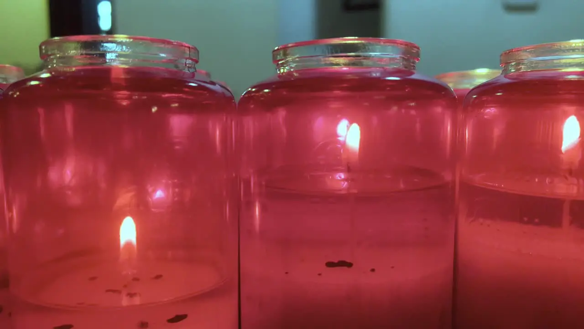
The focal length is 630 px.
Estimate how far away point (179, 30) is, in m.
0.326
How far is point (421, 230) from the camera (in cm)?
21.8
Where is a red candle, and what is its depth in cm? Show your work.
Pixel: (346, 190)
Opposite edges: (344, 326), (349, 38)
Apparent size = √((349 - 344)² + (326 - 38)²) = 288 px
True size ≈ 9.9 cm
Depth = focal length · true size / apparent size = 630 · 9.9 / 288 = 21.7 cm
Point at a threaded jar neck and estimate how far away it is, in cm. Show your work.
Pixel: (117, 51)
Opposite edges: (39, 49), (198, 54)
Apparent size = √((198 - 39)² + (54 - 49)²) = 159 px
True size ≈ 5.2 cm
Depth = focal length · true size / apparent size = 630 · 5.2 / 159 = 20.6 cm
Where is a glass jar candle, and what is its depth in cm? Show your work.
Pixel: (467, 79)
Opposite edges: (435, 78), (500, 72)
Apparent size = √((500 - 435)² + (78 - 72)²) = 65 px
True size ≈ 2.9 cm
Depth = focal length · true size / apparent size = 630 · 2.9 / 65 = 28.1 cm
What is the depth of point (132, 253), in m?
0.212
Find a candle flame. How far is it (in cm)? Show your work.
Pixel: (570, 133)
Opposite edges: (565, 152), (574, 115)
Apparent size = √((574 - 565)² + (152 - 115)²) = 38 px
True size ≈ 1.3 cm
Depth = focal length · true size / apparent size = 630 · 1.3 / 38 = 21.6 cm
